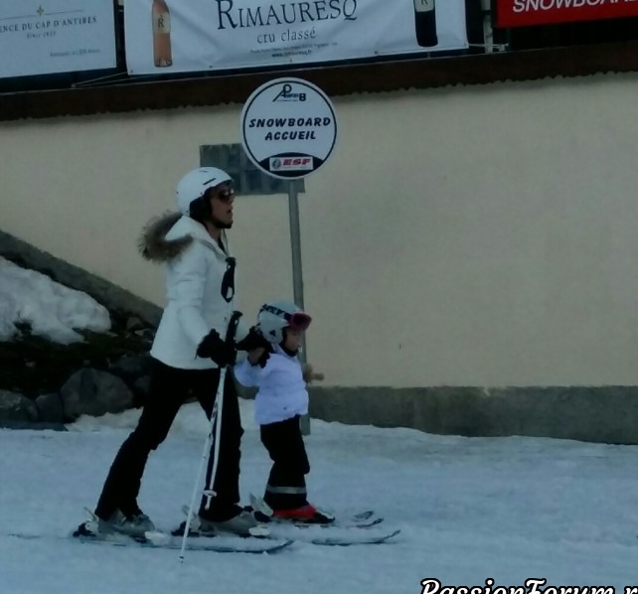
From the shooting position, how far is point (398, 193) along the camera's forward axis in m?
19.6

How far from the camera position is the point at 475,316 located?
63.4 feet

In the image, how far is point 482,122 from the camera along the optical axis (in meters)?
19.2

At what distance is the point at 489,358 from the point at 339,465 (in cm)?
224

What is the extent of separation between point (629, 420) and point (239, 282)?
322 cm

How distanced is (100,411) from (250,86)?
2.51 metres

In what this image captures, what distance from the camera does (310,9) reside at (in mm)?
20122

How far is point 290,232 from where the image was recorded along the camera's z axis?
1864cm

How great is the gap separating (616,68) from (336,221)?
7.87 feet

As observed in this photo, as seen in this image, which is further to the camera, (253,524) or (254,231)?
(254,231)

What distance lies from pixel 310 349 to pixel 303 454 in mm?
6098

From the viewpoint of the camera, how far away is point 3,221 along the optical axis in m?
22.1

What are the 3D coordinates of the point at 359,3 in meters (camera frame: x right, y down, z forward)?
(0.27, -1.97, 19.93)

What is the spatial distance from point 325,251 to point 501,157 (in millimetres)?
1534

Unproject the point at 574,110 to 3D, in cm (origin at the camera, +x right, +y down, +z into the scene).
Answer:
(163, -118, 1883)

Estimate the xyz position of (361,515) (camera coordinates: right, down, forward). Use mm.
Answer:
(201, 1039, 14119)

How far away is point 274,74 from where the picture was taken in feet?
66.5

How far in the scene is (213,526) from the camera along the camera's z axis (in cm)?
1302

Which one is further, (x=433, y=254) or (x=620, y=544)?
(x=433, y=254)

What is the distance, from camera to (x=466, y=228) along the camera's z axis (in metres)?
19.3

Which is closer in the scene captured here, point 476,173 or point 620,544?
point 620,544
